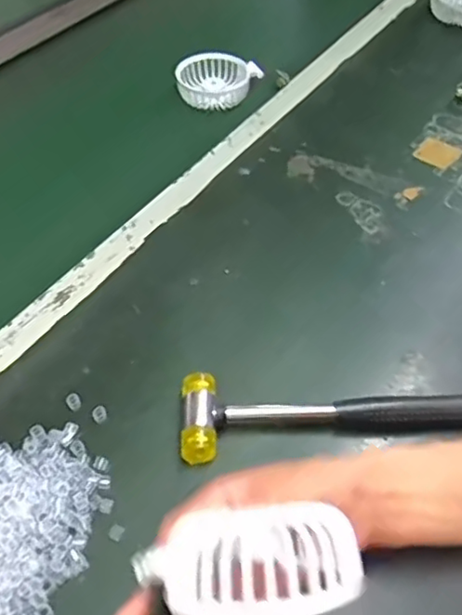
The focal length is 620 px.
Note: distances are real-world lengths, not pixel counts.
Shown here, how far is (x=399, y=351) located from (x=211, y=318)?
0.159m

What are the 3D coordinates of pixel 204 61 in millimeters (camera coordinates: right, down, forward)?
(-33, -311, 773)

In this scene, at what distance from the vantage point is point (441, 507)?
377 millimetres

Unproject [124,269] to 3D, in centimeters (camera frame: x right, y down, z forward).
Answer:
(-9.2, -3.4, 55.2)

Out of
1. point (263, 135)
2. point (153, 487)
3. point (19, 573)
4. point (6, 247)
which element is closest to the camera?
point (19, 573)

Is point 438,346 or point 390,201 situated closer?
point 438,346

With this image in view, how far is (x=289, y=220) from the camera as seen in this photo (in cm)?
60.1

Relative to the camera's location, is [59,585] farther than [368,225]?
No

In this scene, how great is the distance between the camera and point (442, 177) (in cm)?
64.5

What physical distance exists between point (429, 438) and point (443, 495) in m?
0.087

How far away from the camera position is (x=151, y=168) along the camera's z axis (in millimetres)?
920

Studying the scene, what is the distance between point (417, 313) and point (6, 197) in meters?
0.590

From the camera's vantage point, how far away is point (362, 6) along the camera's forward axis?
1479 mm

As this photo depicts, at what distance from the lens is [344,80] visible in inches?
29.12

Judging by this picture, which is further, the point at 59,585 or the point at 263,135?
the point at 263,135

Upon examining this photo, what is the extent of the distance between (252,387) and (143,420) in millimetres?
87

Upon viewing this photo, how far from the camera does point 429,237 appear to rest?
0.589 metres

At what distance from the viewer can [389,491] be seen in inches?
14.79

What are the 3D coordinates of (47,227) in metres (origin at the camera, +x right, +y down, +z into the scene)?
(-0.255, -0.115, 0.890)

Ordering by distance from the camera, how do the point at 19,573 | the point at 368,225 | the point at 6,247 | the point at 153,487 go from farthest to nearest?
the point at 6,247 → the point at 368,225 → the point at 153,487 → the point at 19,573

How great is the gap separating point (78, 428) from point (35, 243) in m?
0.487

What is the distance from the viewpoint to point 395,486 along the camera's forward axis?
37.8 cm

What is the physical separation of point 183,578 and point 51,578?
0.147m
